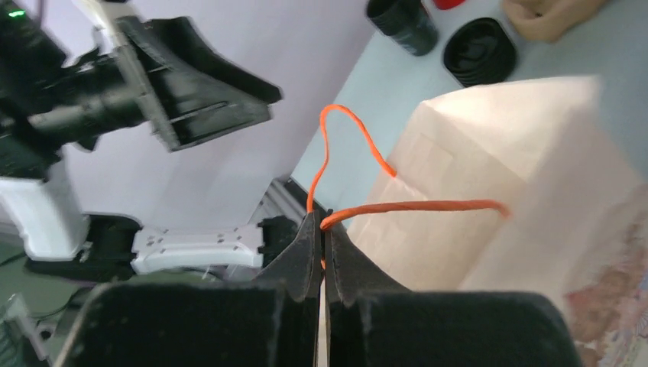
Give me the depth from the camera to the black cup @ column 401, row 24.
Roughly 22.2 inches.
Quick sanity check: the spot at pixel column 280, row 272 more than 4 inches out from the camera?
No.
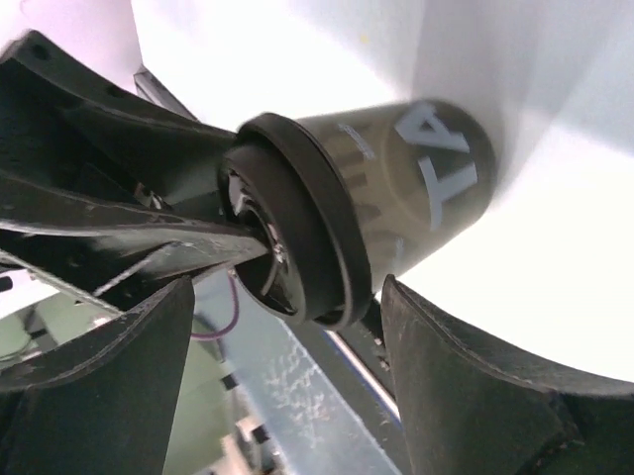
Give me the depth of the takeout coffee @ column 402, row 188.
Roughly 6.1 inches.
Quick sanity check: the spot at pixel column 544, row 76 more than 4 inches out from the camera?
Yes.
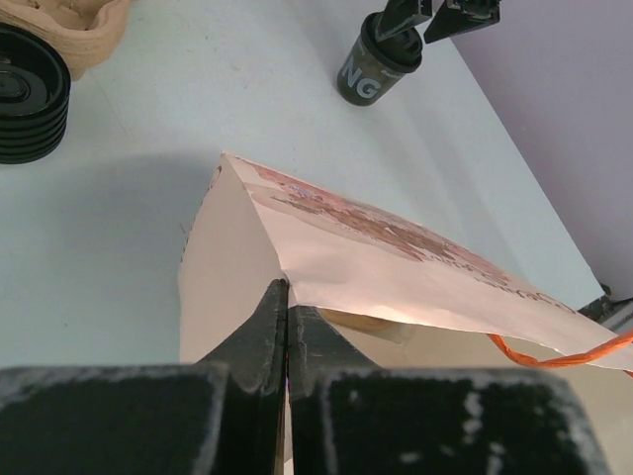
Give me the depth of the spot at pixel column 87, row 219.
Roughly 13.8 inches.
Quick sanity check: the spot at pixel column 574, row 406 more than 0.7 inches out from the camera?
Yes.
